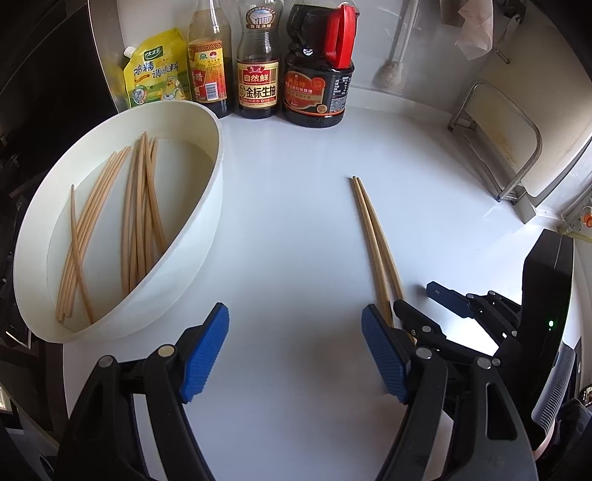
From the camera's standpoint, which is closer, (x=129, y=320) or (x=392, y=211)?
(x=129, y=320)

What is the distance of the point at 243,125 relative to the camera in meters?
0.304

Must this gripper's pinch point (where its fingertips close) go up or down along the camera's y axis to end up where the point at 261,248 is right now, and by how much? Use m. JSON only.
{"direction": "up", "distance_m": 0.033}

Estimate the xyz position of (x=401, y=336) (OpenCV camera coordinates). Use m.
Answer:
(0.045, 0.038, 0.084)

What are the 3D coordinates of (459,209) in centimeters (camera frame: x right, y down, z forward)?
(23.8, -5.4, 26.3)

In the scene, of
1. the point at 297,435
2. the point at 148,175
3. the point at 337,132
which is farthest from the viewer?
the point at 337,132

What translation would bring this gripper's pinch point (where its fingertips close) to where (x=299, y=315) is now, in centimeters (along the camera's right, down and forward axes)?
(0.4, 2.2, 5.4)

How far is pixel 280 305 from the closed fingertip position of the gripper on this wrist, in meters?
0.060

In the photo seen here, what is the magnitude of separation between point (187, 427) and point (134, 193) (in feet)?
0.807

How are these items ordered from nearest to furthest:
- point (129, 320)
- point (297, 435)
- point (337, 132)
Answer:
1. point (129, 320)
2. point (297, 435)
3. point (337, 132)

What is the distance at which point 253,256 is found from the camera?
0.678ft

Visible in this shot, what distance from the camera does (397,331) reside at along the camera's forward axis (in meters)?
0.088

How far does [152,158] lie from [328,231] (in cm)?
22.9

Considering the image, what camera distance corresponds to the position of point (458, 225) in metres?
0.249

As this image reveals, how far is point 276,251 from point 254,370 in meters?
0.109

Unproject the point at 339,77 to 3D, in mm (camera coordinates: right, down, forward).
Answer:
(58, -226, 235)

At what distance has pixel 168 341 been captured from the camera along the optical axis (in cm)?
16.1

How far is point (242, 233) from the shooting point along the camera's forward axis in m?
0.217

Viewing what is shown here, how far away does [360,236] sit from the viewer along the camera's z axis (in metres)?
0.226

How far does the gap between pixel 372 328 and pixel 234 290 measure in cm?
12.6

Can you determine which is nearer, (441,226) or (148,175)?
(148,175)

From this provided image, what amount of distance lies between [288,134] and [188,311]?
10.40 inches

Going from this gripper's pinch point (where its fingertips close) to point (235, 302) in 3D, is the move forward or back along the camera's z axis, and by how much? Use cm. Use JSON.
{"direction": "forward", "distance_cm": 5.4}

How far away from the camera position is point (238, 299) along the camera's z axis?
0.186 m

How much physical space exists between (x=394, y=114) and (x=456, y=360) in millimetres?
443

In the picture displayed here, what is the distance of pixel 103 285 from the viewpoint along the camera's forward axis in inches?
6.07

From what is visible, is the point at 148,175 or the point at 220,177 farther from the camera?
the point at 148,175
